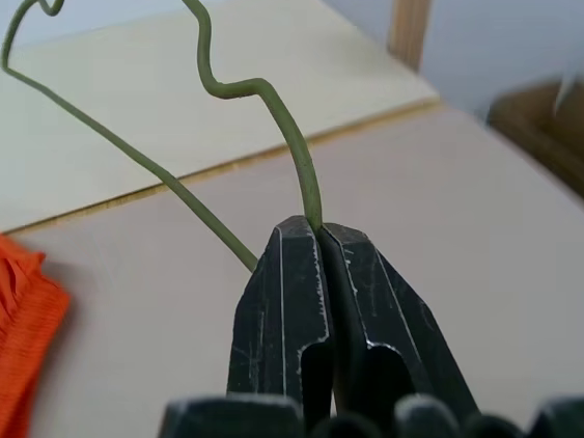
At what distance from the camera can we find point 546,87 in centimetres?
97.3

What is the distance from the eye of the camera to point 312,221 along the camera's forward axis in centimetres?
9.0

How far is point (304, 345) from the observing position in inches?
2.28

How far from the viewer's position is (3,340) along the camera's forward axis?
260 millimetres

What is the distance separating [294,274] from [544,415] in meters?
0.038

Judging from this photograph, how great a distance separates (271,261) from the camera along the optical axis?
7.3 cm

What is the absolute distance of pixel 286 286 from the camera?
66 millimetres

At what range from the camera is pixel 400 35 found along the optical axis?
48.3 centimetres

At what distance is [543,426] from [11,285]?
327mm

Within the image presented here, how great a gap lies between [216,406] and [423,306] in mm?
36

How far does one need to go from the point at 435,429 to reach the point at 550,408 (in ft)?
0.044

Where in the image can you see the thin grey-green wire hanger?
[209,75]

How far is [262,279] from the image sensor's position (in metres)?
0.071

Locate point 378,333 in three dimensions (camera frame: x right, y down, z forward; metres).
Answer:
(0.013, 0.017, 0.060)

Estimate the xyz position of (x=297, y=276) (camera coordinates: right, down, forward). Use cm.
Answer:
(0.1, 0.9, 6.8)
